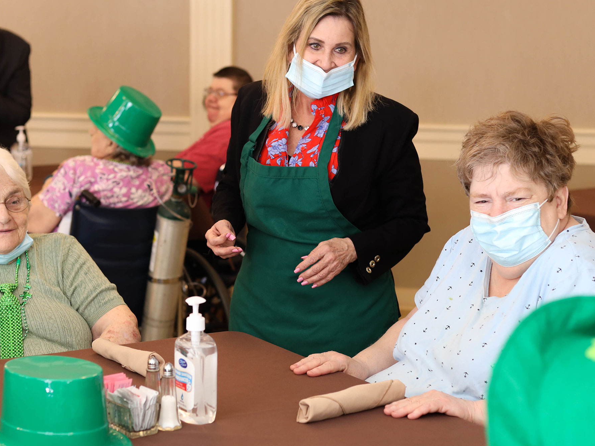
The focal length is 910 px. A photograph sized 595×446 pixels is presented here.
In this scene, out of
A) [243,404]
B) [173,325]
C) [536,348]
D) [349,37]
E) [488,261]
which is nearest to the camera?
[536,348]

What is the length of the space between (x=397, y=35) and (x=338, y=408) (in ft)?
12.5

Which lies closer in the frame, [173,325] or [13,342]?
[13,342]

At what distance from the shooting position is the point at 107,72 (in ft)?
17.7

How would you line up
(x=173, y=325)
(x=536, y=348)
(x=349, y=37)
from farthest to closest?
(x=173, y=325), (x=349, y=37), (x=536, y=348)

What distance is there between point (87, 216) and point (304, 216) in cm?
108

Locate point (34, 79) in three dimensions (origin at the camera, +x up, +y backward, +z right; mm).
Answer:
(868, -5441, -1587)

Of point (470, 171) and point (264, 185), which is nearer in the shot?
point (470, 171)

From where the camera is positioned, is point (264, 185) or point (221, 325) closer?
point (264, 185)

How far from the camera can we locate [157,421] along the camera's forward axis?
4.85 feet

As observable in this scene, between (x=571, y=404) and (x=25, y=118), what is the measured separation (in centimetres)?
399

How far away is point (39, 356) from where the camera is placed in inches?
59.9

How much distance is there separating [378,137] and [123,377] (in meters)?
1.08

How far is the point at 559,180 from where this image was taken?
1.81 meters

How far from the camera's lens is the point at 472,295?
74.9 inches

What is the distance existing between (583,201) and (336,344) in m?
1.97

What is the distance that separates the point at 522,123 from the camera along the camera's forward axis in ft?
6.00

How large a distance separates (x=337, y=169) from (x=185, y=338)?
35.3 inches

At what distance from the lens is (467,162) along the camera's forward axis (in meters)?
1.86

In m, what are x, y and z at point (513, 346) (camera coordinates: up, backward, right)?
(-0.11, -0.81, 0.19)

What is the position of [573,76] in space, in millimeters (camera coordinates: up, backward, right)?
(775, -4970, 1461)

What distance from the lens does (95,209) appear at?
317 cm

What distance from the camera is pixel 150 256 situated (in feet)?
10.8
